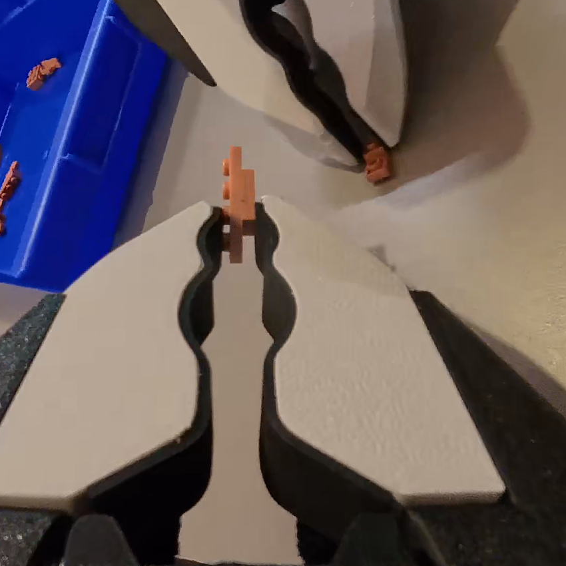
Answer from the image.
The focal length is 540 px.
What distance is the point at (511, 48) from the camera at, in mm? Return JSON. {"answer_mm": 165}
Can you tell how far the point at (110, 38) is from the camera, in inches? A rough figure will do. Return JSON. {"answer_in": 10}
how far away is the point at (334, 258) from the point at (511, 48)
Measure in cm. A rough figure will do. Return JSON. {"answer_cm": 11}
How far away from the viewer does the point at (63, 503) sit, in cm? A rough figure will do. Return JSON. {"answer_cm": 6}
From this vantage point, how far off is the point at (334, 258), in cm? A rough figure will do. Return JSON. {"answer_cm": 11}
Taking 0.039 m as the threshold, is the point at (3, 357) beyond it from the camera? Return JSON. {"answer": true}
